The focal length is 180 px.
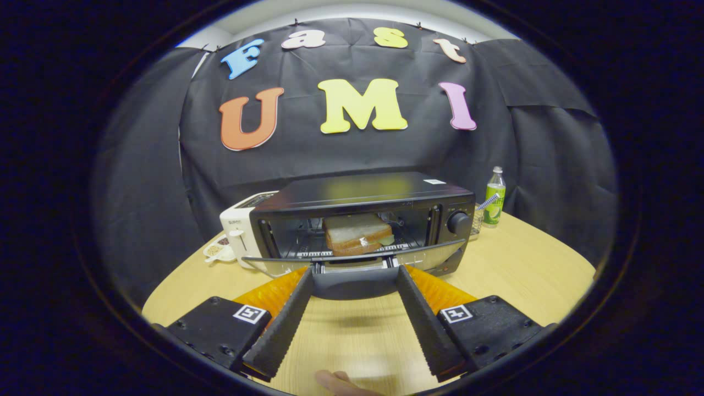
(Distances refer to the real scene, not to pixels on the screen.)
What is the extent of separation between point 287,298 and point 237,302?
34mm

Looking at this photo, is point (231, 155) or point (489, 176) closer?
point (231, 155)

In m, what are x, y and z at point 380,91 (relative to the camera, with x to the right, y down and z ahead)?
(0.101, -0.549, 0.624)

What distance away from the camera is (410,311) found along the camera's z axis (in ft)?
0.307

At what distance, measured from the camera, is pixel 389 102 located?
0.635 m

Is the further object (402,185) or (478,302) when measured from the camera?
(402,185)

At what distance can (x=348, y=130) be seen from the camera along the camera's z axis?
64.0cm

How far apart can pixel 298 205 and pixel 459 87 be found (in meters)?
1.008

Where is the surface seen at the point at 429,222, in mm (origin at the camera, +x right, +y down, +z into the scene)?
(98, 34, 224)

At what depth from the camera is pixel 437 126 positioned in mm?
654

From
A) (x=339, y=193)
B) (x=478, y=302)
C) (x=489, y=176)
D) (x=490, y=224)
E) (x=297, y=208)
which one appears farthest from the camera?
(x=489, y=176)

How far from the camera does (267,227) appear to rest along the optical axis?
0.197 m

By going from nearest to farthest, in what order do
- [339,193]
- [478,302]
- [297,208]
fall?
[478,302], [297,208], [339,193]

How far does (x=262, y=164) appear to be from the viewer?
2.025 feet

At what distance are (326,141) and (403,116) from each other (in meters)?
0.343

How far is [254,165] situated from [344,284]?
2.200 feet

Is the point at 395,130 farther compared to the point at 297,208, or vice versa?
the point at 395,130

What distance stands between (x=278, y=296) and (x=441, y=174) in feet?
2.550

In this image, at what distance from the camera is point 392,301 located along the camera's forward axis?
23.8 centimetres

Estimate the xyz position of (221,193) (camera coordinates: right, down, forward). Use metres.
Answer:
(-0.594, -0.037, 0.609)

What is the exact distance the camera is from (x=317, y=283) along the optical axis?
133 millimetres

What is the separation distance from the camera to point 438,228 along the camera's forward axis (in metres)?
0.220

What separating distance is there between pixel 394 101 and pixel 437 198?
2.151ft
